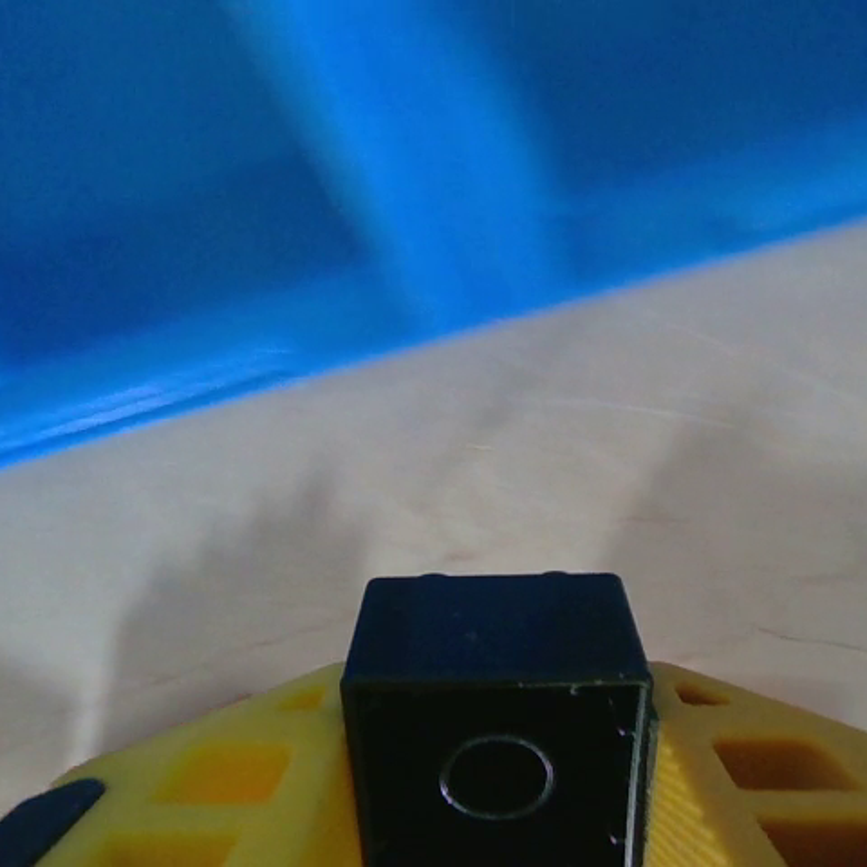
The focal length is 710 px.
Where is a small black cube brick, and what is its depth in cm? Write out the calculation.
Pixel: (495, 690)
Opposite edges: (345, 719), (654, 719)
Span in the image = 654 - 345 = 309 px
Actual span ≈ 3.2 cm
Depth = focal length × actual span / span in the image = 710 × 3.2 / 309 = 7.4 cm
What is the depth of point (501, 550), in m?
0.192
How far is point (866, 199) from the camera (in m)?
0.167
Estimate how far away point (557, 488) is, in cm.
18.8
